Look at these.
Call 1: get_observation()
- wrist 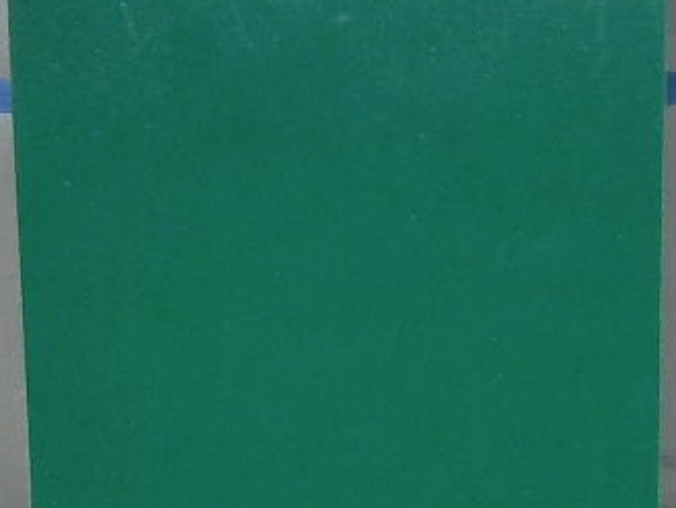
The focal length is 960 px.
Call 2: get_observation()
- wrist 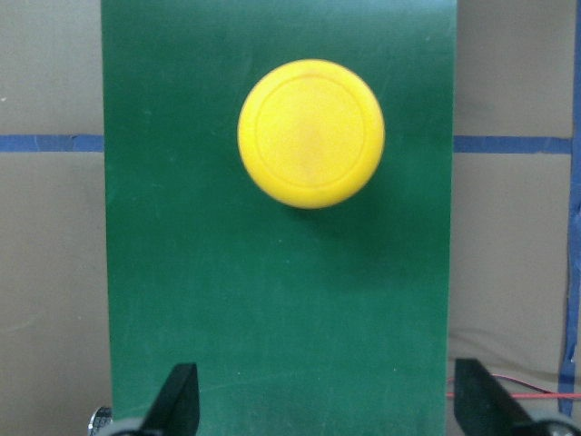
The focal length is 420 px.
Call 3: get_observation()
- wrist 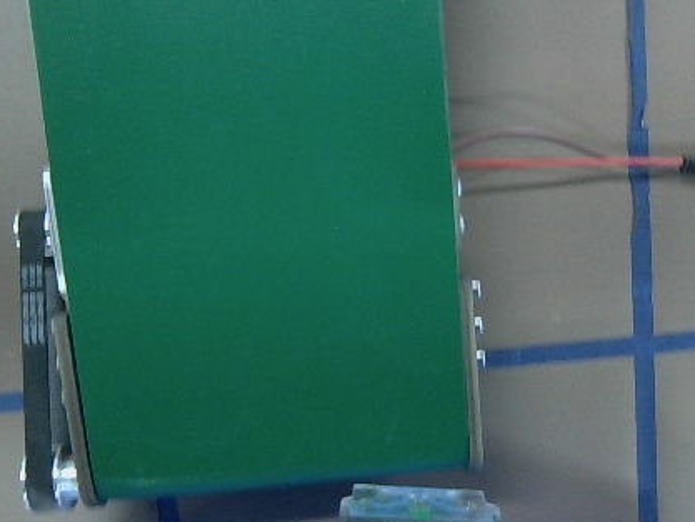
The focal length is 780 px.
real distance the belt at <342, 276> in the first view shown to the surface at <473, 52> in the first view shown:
5.9 centimeters
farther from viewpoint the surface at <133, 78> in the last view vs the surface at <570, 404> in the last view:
The surface at <570, 404> in the last view
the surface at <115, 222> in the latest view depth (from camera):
29.2 centimeters
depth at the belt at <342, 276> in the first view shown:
22.1 centimeters
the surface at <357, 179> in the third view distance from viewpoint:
29.2 centimeters
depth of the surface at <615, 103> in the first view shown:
21.6 centimeters
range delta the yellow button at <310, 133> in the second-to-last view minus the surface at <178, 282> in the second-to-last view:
-4.9 centimeters
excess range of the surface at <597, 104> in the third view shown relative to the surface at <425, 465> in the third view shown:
5.8 centimeters
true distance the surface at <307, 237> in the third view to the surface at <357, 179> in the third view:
2.9 centimeters
